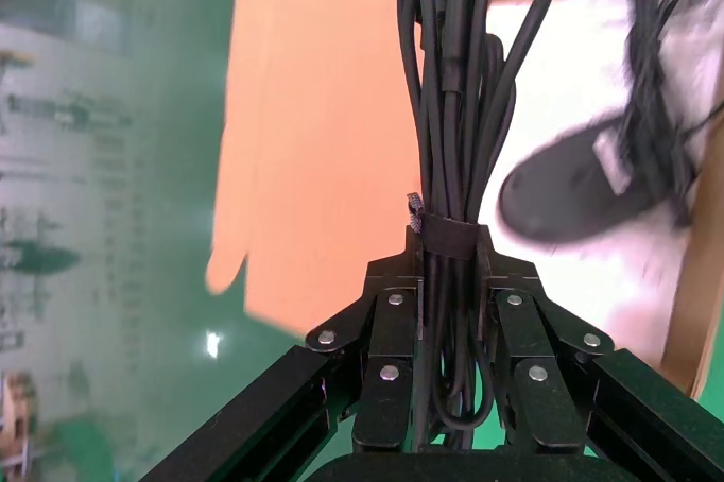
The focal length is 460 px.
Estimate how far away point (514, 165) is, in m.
0.29
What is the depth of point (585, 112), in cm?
26.4
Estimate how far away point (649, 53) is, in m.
0.24
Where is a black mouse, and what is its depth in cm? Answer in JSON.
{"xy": [572, 192], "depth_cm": 26.8}
